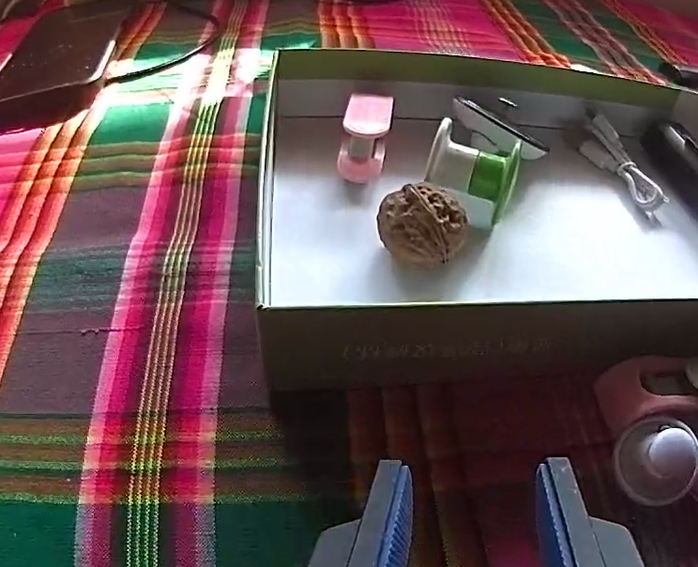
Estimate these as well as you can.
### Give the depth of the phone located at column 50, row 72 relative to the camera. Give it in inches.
10.7 in.

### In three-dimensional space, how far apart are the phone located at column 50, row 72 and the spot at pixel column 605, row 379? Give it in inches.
11.9 in.

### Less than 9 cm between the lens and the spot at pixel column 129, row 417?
Nope.

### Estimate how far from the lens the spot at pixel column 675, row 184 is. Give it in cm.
24.7 cm.

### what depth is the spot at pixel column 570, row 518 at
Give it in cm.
8.7 cm.

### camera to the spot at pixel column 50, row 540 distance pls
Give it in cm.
12.8 cm.

